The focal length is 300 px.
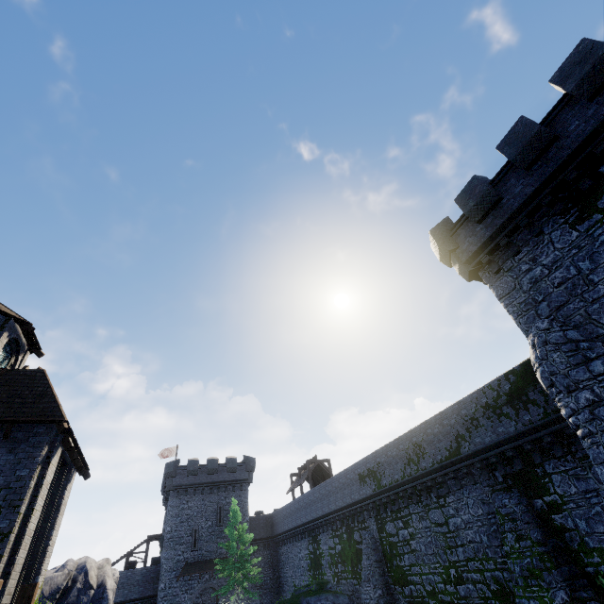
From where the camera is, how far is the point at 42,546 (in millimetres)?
12688

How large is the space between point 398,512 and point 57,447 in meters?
20.6

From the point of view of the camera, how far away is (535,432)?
13.4 metres

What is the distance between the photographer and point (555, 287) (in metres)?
11.0

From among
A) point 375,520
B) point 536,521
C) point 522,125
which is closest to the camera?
point 522,125

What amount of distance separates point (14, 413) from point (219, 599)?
36209mm

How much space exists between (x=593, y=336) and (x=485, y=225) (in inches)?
234

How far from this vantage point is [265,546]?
40062mm

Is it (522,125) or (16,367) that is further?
(16,367)

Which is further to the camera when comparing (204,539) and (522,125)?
(204,539)

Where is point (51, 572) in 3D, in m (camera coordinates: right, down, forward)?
(-12.08, 13.03, 14.55)

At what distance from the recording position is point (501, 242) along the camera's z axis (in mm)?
12812

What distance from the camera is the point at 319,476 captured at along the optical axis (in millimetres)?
37781

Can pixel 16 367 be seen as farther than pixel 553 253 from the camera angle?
Yes

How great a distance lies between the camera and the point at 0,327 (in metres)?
14.7

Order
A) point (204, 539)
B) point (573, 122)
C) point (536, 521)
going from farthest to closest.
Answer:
point (204, 539) > point (536, 521) > point (573, 122)

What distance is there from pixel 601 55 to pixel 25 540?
25.0 meters

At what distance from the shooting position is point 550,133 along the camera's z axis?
1108cm

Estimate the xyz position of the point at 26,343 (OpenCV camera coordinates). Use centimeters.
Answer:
(-1559, 238, 1711)

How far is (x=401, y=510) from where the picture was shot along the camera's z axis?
67.8ft

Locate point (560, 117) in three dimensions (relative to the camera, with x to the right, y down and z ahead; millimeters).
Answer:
(9542, -6821, 11164)

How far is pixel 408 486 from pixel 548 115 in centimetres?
2109

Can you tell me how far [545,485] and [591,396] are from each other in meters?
6.75
